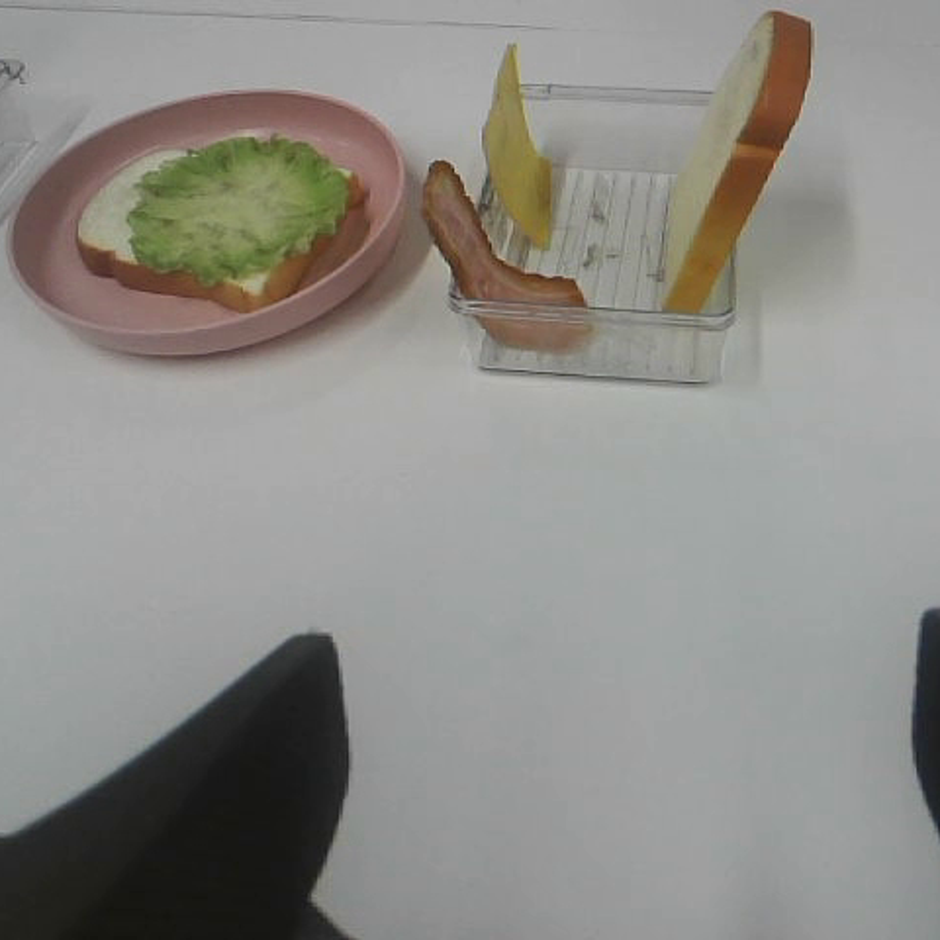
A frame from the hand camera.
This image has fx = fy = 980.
The lateral and vertical move bringing the gripper in line with the bread located at column 756, row 102 is 7 centimetres to the right and 5 centimetres up.
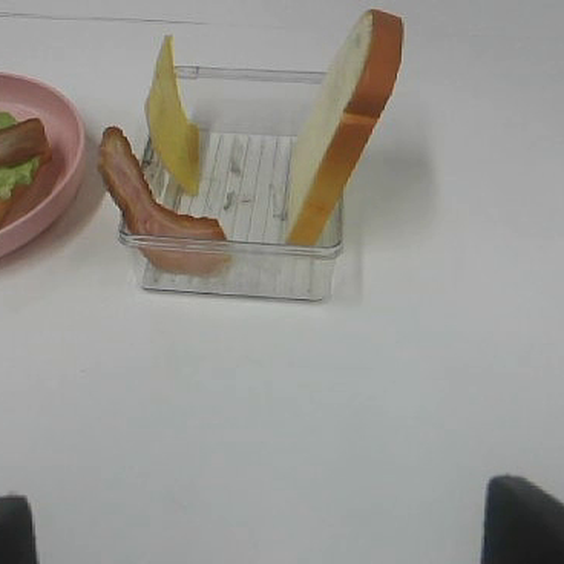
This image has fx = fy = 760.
The lateral and vertical move bringing the gripper in line with the bread located at column 359, row 83 is 7 centimetres to the right and 5 centimetres up.
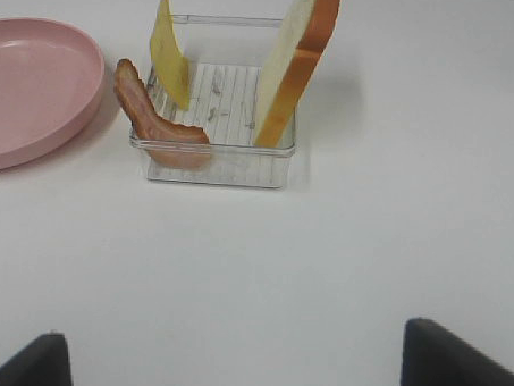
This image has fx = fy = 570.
The lateral and vertical move bringing the gripper in line with the bread located at column 308, row 25 is 7 centimetres to the right and 5 centimetres up.
